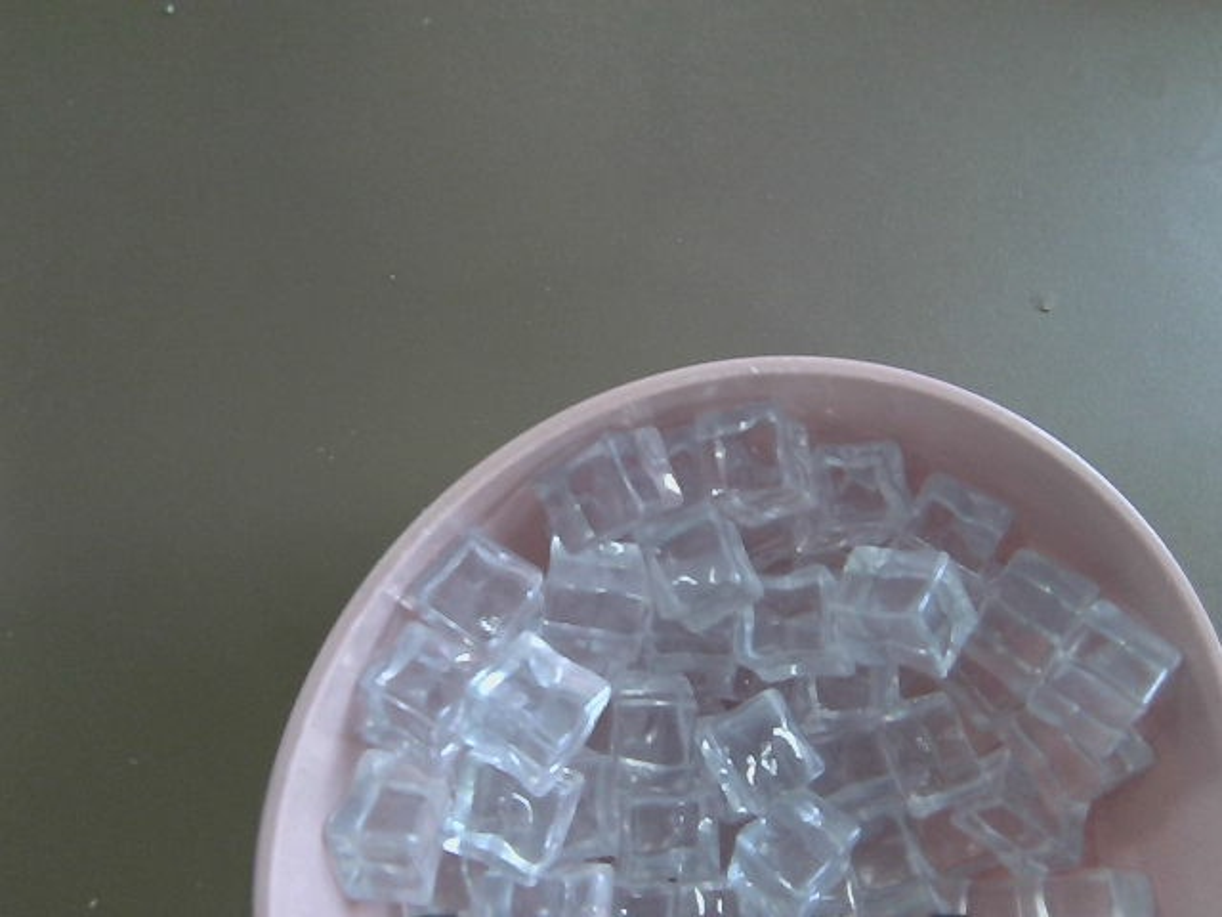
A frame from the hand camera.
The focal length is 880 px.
**Assess: is the ice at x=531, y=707 too wide for a finger spread of 2 in?**
nope

**Compared to the ice, does the smooth round pink bowl at x=1159, y=826 lie to the left or the right in this wrist-camera image?**
right

